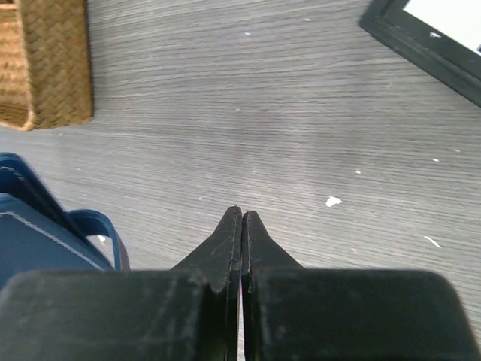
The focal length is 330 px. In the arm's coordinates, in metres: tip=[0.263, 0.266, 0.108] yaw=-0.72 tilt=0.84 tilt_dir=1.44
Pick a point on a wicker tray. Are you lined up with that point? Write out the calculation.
Wicker tray: at (9, 60)
Where the gripper would land, going straight down: (315, 181)
Offset right in the picture ≈ -0.382 m
Offset up in the picture ≈ 0.105 m
Picture right, in the arm's axes = (cos(yaw), sin(yaw)) = (cos(-0.72), sin(-0.72)) = (0.752, -0.659)
Picture up, in the arm's axes = (-sin(yaw), cos(yaw)) = (0.659, 0.752)
Move = offset right × picture right + offset up × picture up = -0.382 × (0.752, -0.659) + 0.105 × (0.659, 0.752) = (-0.218, 0.331) m
Goal = tip + move = (0.263, 0.266) + (-0.218, 0.331) = (0.045, 0.597) m
Distance to move = √((-0.218)² + 0.331²) = 0.396 m
Lined up (within 0.02 m)? 0.396 ≥ 0.02, so no
